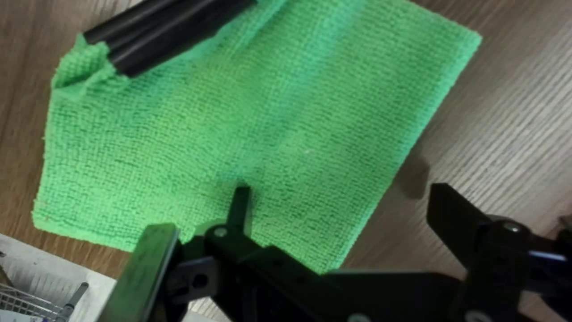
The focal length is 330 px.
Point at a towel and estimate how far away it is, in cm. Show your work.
Position in the image: (268, 133)
Edge pixels: (50, 103), (415, 141)
Size in pixels = sqrt((415 - 50)^2 + (141 - 103)^2) = 367 px
Real size: about 16.0 cm
Depth = focal length * real size / size in pixels = 330 * 16.0 / 367 = 14.4 cm
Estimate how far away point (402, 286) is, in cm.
9.1
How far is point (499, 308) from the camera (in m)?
0.073
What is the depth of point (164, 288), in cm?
9.1
